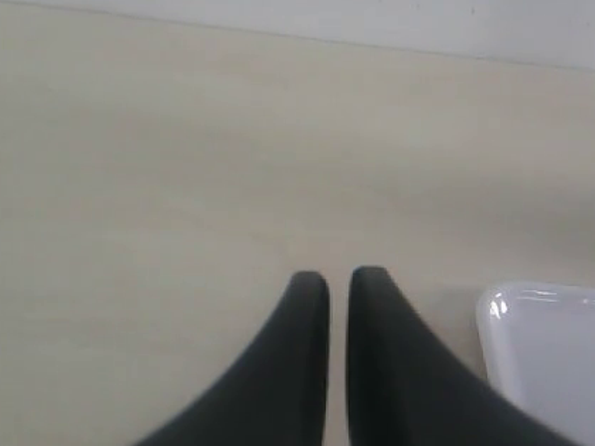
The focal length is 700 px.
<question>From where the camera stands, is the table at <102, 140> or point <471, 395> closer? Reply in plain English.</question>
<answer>It looks like point <471, 395> is nearer.</answer>
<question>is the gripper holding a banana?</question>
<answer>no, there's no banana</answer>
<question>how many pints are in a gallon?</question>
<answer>eight pints</answer>
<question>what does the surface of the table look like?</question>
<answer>it's a pale beige with a faint, soft wood-like grain.</answer>
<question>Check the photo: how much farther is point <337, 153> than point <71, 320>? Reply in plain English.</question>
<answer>Looks like 14.2 centimeters.</answer>
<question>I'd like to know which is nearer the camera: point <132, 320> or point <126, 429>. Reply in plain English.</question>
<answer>Point <126, 429> is in front.</answer>
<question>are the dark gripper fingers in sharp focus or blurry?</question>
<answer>they're blurry, especially toward the bottom of the photo.</answer>
